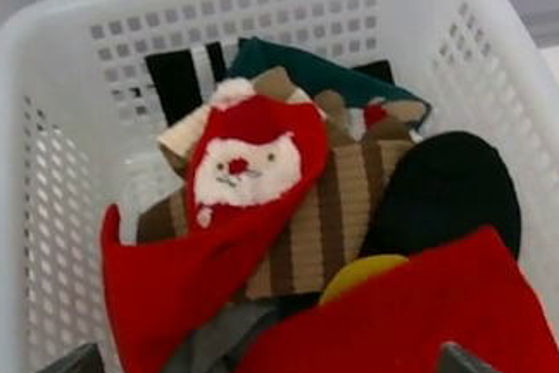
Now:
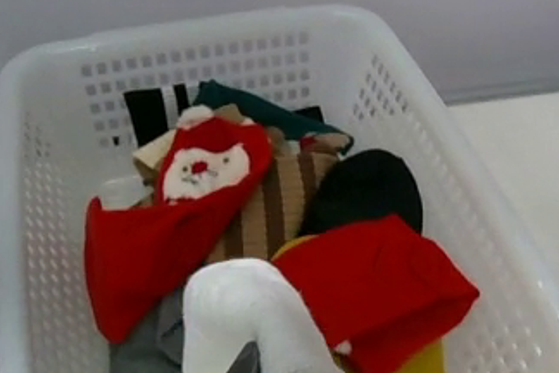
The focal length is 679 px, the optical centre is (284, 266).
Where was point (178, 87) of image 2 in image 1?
[212, 46]
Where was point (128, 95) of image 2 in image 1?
[150, 59]
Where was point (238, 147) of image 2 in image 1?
[287, 139]
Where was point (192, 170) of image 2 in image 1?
[229, 168]
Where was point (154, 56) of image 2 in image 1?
[180, 9]
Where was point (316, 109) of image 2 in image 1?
[384, 65]
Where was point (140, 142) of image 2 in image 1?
[168, 117]
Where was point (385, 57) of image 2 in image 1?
[478, 8]
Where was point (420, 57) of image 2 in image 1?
out of view
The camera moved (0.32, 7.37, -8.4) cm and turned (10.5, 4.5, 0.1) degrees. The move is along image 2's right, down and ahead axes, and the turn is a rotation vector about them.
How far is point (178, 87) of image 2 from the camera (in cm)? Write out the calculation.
Same point in image 1: (212, 46)
Lens distortion: small
Corrected for the turn = (212, 46) rotated by (-10.5, -4.5, -0.1) degrees = (161, 176)
Shift in y = 176 - 87 = 89 px
Pixels from centre = 176 - 266 = -90 px
Depth = (focal length · move down - pixels from centre · move ahead) / shift = (679 · 7.37 - (-90) · (-8.4)) / 89 = (5004.23 - 756) / 89 = 4248.23 / 89 = 47.7 cm
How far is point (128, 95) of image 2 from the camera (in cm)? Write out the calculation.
Same point in image 1: (150, 59)
Lens distortion: small
Corrected for the turn = (150, 59) rotated by (-10.5, -4.5, -0.1) degrees = (99, 187)
Shift in y = 187 - 95 = 92 px
Pixels from centre = 187 - 266 = -79 px
Depth = (focal length · move down - pixels from centre · move ahead) / shift = (679 · 7.37 - (-79) · (-8.4)) / 92 = (5004.23 - 663.6) / 92 = 4340.63 / 92 = 47.2 cm
